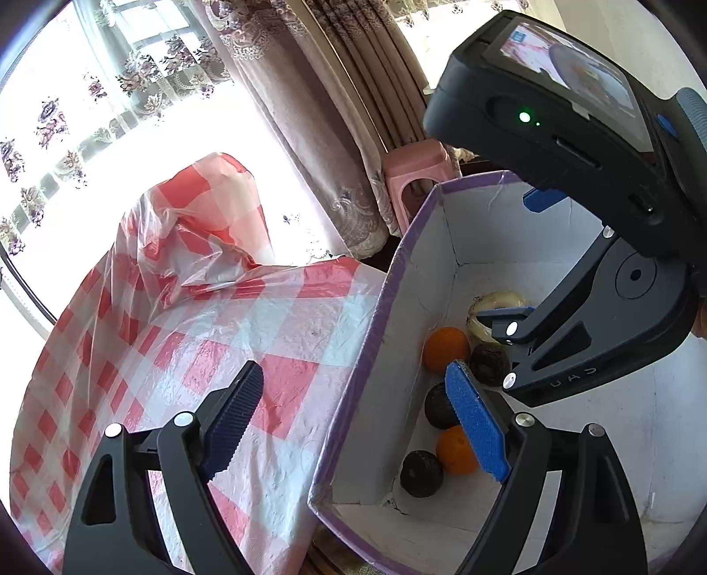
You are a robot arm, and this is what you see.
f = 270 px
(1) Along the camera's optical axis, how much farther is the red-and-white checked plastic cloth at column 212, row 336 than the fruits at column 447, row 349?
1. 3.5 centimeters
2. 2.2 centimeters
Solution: 1.
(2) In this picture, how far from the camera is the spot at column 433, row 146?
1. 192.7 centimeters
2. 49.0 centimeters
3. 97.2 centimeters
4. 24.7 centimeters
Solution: 3.
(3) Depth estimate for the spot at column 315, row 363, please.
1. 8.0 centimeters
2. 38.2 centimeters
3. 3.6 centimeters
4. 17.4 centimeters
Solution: 4.
